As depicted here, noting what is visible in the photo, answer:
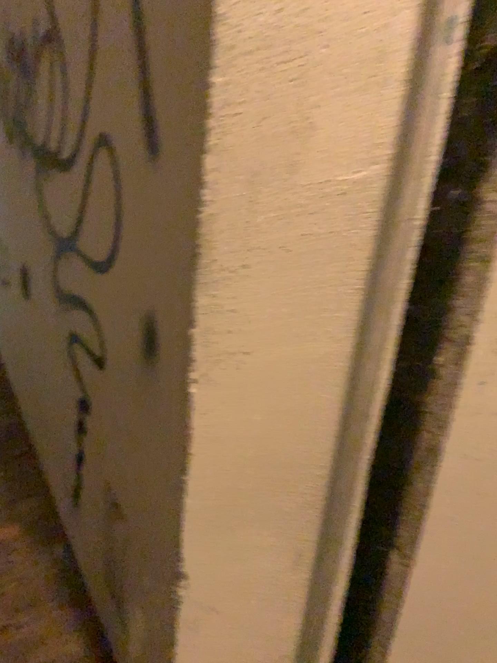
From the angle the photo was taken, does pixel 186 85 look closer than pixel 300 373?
Yes

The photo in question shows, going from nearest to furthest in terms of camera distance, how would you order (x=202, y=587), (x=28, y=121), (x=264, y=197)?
(x=264, y=197) → (x=202, y=587) → (x=28, y=121)

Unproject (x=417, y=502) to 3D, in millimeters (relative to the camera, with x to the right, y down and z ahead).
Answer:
(298, 314, 974)

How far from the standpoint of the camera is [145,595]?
105cm

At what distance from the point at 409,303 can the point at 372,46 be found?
0.34 m

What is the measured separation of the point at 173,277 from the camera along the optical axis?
0.81 metres

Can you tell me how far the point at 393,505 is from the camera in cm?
98

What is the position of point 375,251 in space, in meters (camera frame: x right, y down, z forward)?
(0.18, -0.10, 0.76)

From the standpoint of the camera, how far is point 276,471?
2.73 ft

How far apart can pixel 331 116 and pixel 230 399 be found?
39 centimetres

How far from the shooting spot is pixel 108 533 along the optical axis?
4.17ft

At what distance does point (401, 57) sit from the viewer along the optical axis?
2.12 feet

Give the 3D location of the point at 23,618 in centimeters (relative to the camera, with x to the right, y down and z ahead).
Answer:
(-57, 74, 140)

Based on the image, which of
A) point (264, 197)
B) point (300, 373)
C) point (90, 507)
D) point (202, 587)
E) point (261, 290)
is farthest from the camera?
point (90, 507)

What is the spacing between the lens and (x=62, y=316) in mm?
1500

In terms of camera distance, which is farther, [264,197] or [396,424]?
[396,424]

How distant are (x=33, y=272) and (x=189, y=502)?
1537 millimetres

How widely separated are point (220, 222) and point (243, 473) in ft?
1.22

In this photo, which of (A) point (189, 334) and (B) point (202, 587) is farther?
(B) point (202, 587)

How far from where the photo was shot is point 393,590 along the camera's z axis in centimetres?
104

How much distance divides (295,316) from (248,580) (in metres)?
0.46

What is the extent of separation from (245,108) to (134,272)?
397 millimetres

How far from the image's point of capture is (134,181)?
0.89m
